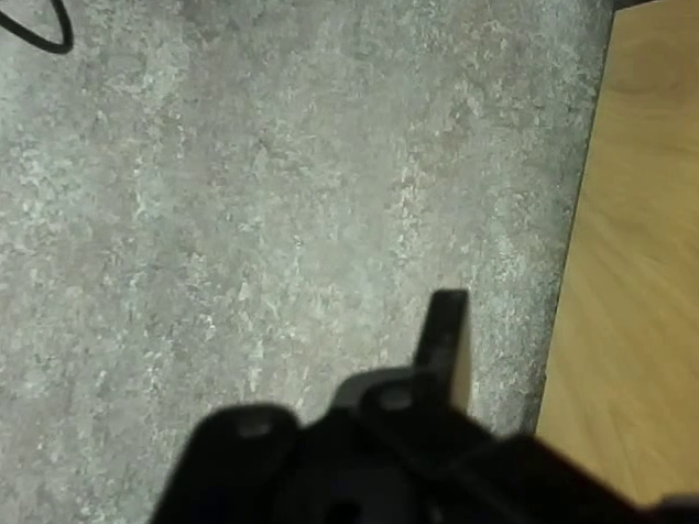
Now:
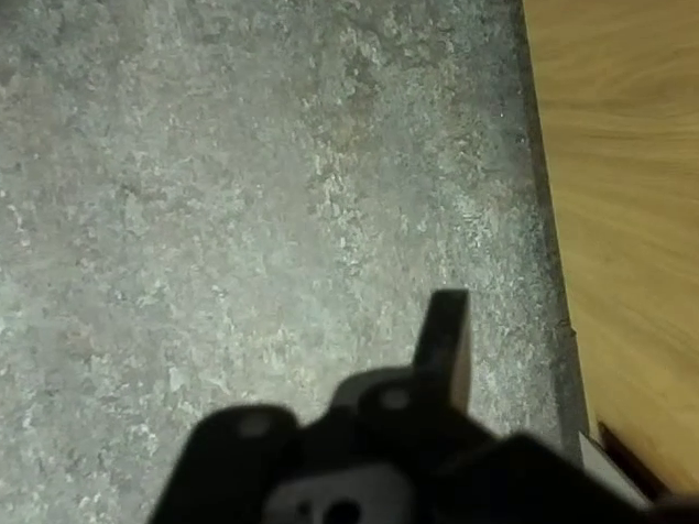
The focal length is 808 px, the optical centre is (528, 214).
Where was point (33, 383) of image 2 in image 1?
[147, 256]
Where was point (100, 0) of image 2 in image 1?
[294, 4]
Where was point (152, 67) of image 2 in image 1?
[312, 63]
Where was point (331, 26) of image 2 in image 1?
[451, 76]
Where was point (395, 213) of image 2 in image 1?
[448, 231]
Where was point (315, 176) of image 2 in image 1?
[398, 182]
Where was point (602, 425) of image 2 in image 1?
hidden
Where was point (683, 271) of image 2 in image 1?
[609, 362]
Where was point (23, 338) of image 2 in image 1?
[153, 222]
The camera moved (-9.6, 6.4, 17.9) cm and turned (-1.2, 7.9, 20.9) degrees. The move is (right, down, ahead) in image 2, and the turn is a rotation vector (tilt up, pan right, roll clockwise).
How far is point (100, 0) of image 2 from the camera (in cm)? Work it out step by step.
Same point in image 1: (294, 4)
Lens distortion: small
Without the rotation = (294, 4) rotated by (1.2, -7.9, -20.9) degrees = (100, 98)
Parallax in y = 98 - 0 = 98 px
Pixels from centre = 98 - 214 = -116 px
Depth = (focal length * move down - pixels from centre * move ahead) / parallax = (808 * 6.4 - (-116) * 17.9) / 98 = (5171.2 - (-2076.4)) / 98 = 7247.6 / 98 = 74.0 cm
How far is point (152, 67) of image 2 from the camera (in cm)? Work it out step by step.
Same point in image 1: (312, 63)
Lens distortion: small
Without the rotation = (312, 63) rotated by (1.2, -7.9, -20.9) degrees = (143, 150)
Parallax in y = 150 - 67 = 83 px
Pixels from centre = 150 - 214 = -64 px
Depth = (focal length * move down - pixels from centre * move ahead) / parallax = (808 * 6.4 - (-64) * 17.9) / 83 = (5171.2 - (-1145.6)) / 83 = 6316.8 / 83 = 76.1 cm
